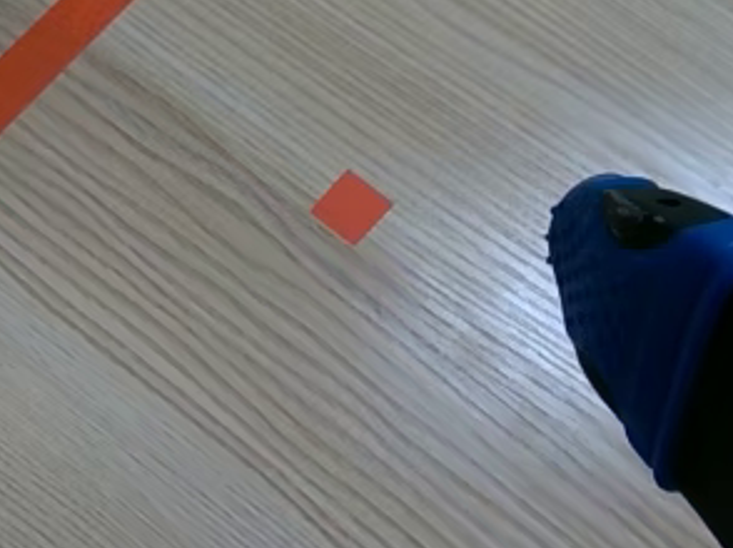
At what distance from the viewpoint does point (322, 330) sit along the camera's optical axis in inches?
12.31

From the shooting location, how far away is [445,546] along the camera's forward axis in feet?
0.98

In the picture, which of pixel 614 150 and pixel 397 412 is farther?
pixel 614 150

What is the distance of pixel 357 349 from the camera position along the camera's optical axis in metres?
0.31

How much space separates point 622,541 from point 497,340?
0.07 metres

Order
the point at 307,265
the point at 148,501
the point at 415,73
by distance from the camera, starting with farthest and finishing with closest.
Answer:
1. the point at 415,73
2. the point at 307,265
3. the point at 148,501

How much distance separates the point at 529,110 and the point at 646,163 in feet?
0.14

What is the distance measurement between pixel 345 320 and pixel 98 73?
120mm

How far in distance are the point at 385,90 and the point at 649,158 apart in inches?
3.73

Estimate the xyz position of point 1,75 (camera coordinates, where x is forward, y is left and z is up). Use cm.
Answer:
(32.1, 12.5, 6.8)

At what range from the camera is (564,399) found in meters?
0.32

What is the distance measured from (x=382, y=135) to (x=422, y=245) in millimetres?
41

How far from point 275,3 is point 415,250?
0.338 ft

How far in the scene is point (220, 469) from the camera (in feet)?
0.97

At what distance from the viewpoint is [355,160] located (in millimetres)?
331

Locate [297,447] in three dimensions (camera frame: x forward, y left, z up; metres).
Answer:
(0.301, 0.021, -0.052)

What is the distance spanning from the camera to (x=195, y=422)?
11.77 inches

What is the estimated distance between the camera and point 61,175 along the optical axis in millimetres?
314

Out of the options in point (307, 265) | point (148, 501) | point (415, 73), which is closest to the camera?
point (148, 501)

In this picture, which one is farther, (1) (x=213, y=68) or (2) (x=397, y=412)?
(1) (x=213, y=68)

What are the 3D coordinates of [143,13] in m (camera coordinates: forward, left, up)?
(0.335, 0.079, 0.092)

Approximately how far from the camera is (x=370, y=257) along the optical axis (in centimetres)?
32.2

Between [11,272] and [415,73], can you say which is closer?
[11,272]
